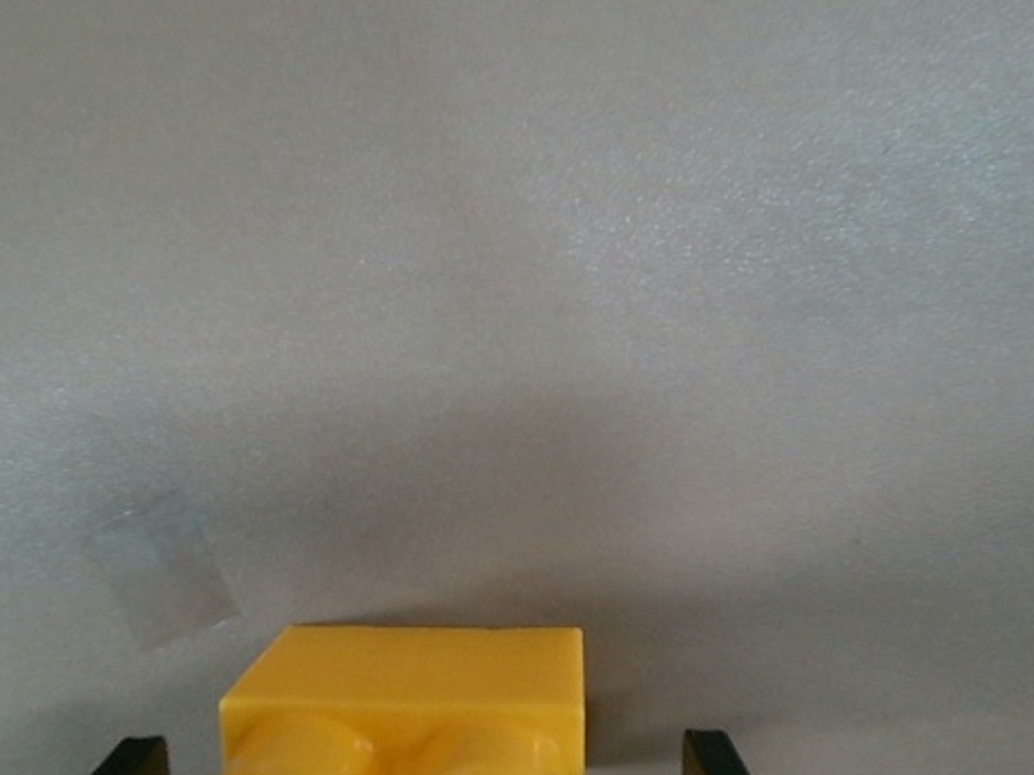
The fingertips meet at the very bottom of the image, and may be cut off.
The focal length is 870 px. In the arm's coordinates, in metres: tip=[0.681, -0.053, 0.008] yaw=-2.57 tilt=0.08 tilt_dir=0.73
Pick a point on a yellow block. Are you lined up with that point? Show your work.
Yellow block: pixel (405, 767)
Going straight down, the gripper lands at: (430, 750)
Error right in the picture ≈ -0.001 m
Error up in the picture ≈ 0.008 m
Picture right, in the arm's axes = (cos(yaw), sin(yaw)) = (cos(-2.57), sin(-2.57)) = (-0.841, -0.541)
Picture up, in the arm's axes = (-sin(yaw), cos(yaw)) = (0.541, -0.841)
Move = error right · picture right + error up · picture up = -0.001 · (-0.841, -0.541) + 0.008 · (0.541, -0.841) = (0.005, -0.006) m
Target = tip + move = (0.681, -0.053) + (0.005, -0.006) = (0.686, -0.059) m
Length of the move = √(0.005² + (-0.006)²) = 0.008 m
Lined up (within 0.02 m)? 0.008 < 0.02, so yes
